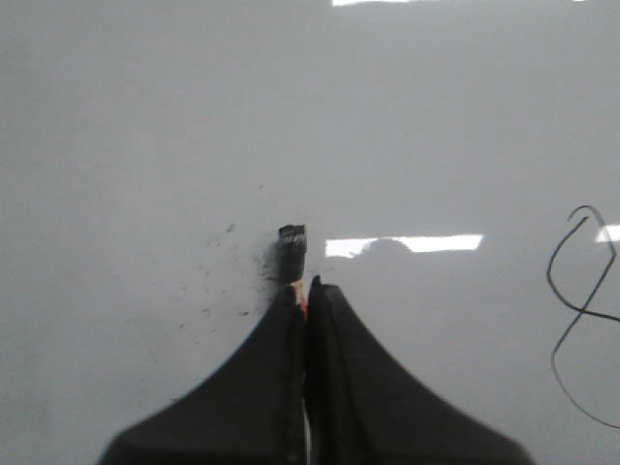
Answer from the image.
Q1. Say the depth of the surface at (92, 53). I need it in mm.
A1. Roughly 385 mm.

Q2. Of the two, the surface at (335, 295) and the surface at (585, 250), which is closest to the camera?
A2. Going with the surface at (335, 295).

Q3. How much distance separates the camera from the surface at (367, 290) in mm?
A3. Somewhere near 374 mm.

